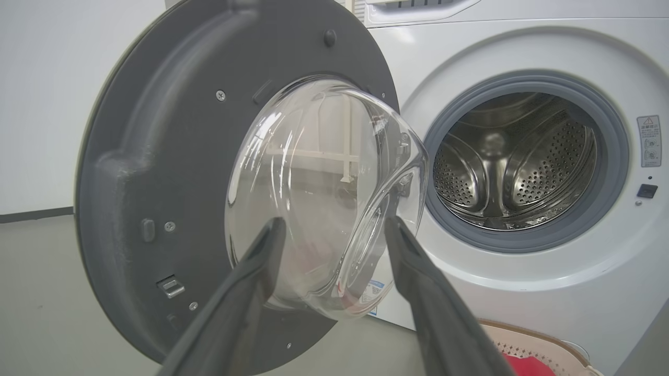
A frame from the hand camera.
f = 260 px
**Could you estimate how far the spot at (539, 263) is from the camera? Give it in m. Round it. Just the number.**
0.51

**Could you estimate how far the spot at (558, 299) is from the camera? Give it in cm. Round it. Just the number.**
50

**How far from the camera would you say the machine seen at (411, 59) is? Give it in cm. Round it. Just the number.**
48

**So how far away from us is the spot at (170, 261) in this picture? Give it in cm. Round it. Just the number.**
19

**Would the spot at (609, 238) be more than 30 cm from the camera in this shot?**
Yes

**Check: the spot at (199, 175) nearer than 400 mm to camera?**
Yes

